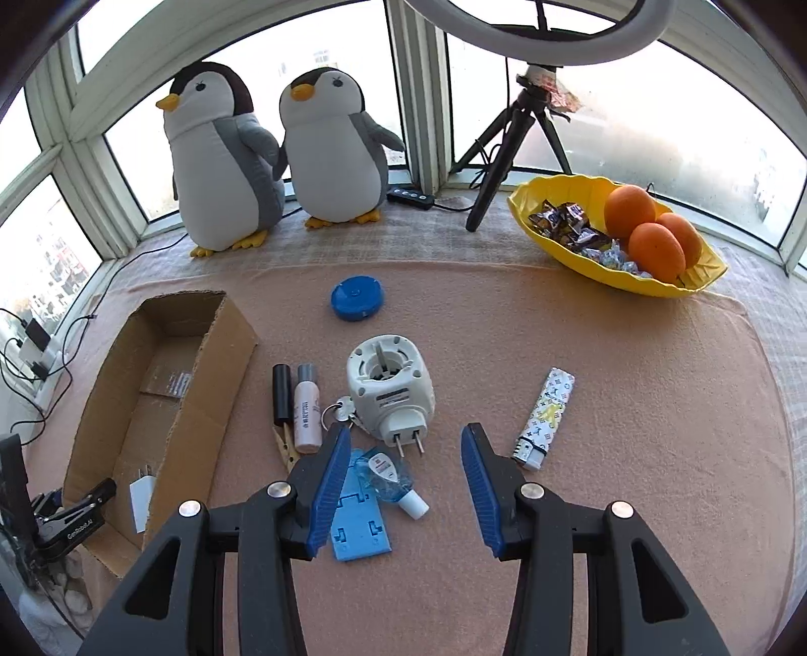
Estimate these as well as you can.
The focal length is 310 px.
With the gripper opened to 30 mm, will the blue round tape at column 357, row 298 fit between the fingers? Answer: No.
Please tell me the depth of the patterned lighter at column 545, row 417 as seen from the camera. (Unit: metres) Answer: 0.202 m.
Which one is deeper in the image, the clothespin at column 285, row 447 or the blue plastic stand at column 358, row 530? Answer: The clothespin.
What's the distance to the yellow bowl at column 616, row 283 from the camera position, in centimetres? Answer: 23.6 cm.
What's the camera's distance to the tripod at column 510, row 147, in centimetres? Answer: 27.1 cm.
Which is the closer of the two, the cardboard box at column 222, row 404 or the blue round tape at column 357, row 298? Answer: The cardboard box.
